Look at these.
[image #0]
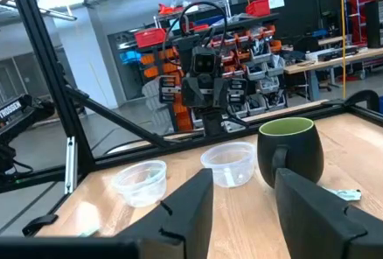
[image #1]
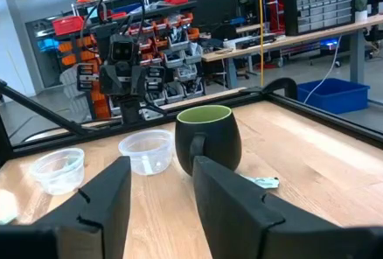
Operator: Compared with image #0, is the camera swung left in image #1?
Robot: No
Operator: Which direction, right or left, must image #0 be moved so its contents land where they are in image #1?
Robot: Left
